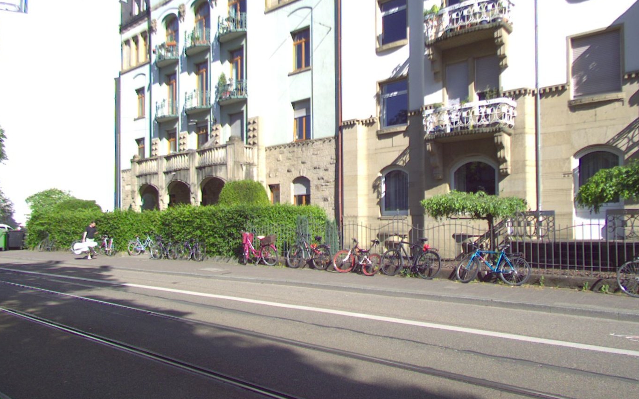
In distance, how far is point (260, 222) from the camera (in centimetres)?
1675

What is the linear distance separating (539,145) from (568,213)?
2.39 metres

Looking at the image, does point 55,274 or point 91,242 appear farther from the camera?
point 91,242

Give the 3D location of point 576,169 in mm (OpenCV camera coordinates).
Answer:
(8451, -939, 15416)

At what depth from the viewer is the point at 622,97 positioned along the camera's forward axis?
1446 cm

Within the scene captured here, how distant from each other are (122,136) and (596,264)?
1224 inches

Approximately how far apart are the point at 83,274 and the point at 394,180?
12.5 m

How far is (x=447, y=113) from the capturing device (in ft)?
54.0

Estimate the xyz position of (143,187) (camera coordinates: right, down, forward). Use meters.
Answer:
(-10.62, -0.70, 27.95)

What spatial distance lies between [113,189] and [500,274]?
35.6 meters

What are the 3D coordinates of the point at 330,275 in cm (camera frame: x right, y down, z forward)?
(32, 205, 1282)

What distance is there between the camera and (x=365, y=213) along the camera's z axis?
795 inches

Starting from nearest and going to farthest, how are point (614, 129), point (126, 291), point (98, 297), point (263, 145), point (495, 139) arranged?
point (98, 297) → point (126, 291) → point (614, 129) → point (495, 139) → point (263, 145)

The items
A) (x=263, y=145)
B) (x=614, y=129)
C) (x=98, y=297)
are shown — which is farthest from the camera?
(x=263, y=145)

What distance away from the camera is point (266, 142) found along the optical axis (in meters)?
24.2

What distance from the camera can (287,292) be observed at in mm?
10479

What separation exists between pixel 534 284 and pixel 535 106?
26.7 ft

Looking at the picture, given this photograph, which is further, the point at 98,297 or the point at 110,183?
the point at 110,183

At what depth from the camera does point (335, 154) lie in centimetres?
2128

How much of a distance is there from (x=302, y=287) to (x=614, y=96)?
37.3 ft

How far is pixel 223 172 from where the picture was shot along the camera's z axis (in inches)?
913

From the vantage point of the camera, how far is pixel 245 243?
614 inches

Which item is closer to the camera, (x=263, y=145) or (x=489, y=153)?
(x=489, y=153)
